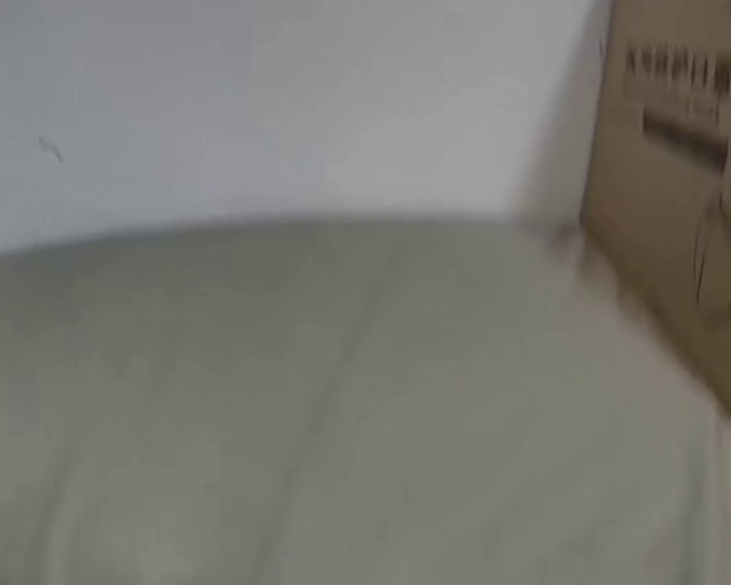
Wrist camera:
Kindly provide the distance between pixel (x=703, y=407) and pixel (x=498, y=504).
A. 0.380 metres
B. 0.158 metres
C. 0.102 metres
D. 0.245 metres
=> D. 0.245 metres
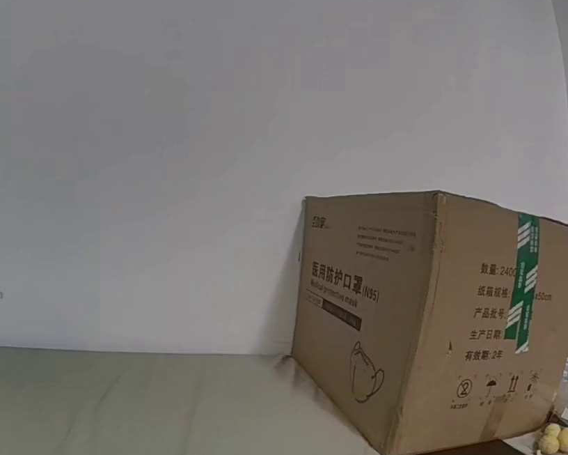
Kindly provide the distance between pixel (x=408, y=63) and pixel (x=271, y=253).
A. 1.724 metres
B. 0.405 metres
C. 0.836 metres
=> C. 0.836 metres
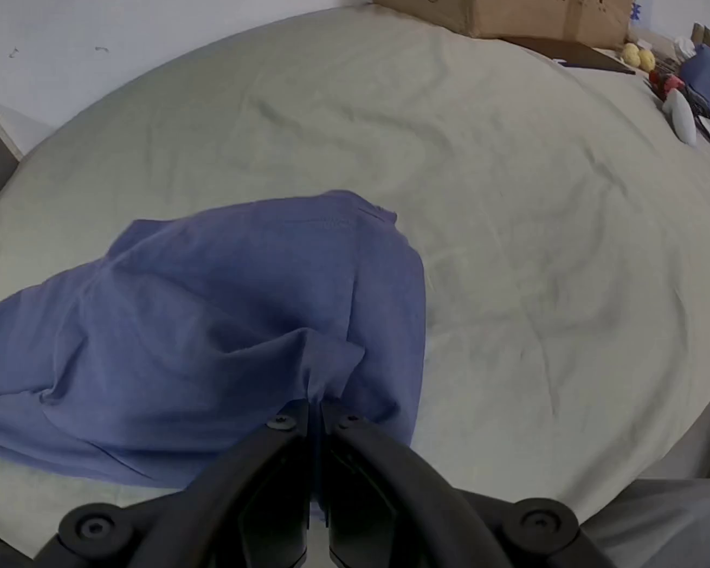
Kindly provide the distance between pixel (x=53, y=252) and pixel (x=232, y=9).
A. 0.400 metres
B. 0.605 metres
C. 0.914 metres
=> C. 0.914 metres
